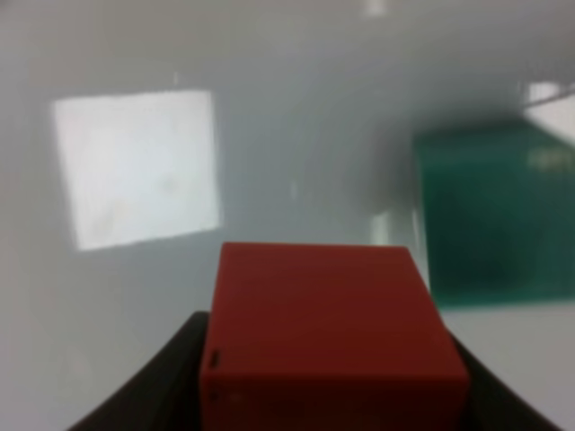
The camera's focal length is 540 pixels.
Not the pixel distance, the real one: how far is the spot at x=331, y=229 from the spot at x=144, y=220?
8.2 cm
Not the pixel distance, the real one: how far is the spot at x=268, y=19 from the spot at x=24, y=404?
21.7 cm
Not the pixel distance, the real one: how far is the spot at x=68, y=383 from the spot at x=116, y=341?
3.5 cm
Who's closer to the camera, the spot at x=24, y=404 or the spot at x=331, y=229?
the spot at x=331, y=229
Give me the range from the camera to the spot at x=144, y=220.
23.9 cm
